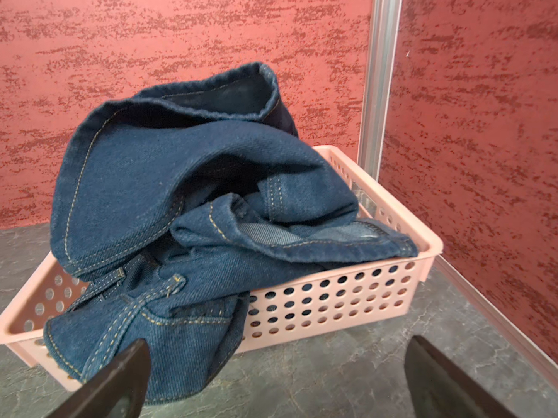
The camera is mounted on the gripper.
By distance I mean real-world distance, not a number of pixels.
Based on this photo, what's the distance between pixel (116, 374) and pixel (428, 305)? 11.1 in
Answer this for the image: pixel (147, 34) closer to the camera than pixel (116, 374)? no
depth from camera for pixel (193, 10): 14.4 in
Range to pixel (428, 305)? 10.7 in
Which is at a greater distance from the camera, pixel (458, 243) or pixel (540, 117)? pixel (458, 243)
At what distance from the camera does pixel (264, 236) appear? 6.0 in
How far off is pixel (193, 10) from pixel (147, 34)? 2.9 in
